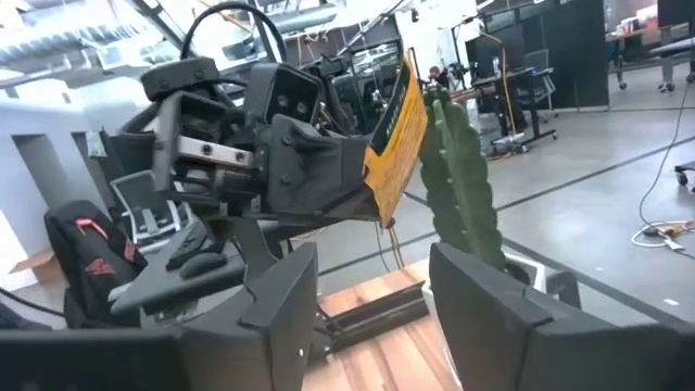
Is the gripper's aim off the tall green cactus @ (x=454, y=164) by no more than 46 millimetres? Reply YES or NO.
NO
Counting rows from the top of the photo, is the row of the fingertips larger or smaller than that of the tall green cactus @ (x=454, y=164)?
larger
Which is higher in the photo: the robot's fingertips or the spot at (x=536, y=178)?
the spot at (x=536, y=178)
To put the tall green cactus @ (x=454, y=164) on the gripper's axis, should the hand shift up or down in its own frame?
down
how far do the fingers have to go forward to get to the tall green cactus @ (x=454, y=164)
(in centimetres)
25.6 centimetres
